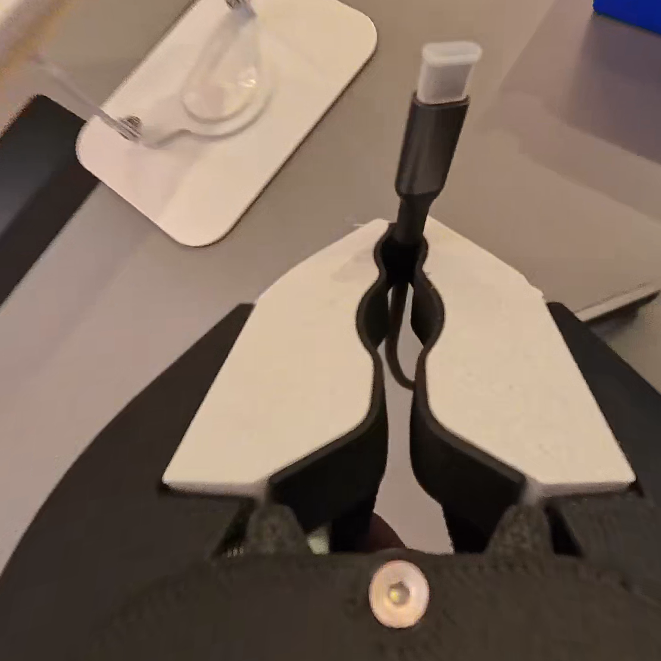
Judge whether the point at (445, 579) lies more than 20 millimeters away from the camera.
Yes.
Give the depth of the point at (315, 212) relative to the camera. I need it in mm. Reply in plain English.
Roughly 339 millimeters from the viewpoint.
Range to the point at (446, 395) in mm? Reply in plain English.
About 76 millimeters.
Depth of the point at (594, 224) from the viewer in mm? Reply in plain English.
The camera is 277 millimeters from the point at (594, 224).
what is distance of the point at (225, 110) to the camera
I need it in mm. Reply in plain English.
About 362 millimeters.
